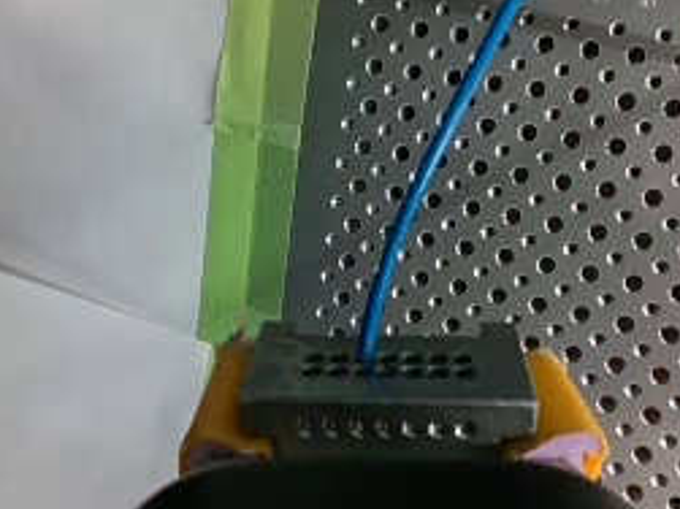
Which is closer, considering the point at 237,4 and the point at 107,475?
the point at 237,4

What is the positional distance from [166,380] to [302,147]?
0.535 feet

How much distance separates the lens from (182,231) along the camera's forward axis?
458mm

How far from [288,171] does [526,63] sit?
13.3cm

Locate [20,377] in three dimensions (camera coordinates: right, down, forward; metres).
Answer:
(-0.203, 0.078, 0.530)

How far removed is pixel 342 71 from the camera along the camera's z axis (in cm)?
40.7

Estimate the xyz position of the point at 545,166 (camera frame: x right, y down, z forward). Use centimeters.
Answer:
(9.6, -4.1, 37.7)

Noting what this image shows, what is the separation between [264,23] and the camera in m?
0.419

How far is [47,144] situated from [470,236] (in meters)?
0.258

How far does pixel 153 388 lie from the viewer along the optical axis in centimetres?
48.6

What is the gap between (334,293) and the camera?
42.9 cm

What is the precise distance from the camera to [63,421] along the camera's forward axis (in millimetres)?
523

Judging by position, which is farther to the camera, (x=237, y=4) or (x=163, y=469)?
(x=163, y=469)

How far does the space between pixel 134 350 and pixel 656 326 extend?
292 mm

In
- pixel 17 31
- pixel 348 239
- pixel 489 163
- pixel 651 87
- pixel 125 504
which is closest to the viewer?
pixel 651 87

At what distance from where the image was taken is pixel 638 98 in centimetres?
35.8

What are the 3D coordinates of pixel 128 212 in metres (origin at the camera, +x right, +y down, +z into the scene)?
(-0.120, -0.024, 0.471)

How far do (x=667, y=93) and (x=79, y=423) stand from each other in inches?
15.31

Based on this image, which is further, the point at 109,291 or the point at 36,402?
the point at 36,402

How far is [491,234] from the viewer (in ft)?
1.307

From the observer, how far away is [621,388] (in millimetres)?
381

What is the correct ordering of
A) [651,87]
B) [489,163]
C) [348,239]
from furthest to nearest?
1. [348,239]
2. [489,163]
3. [651,87]

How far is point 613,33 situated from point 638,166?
6.0 centimetres
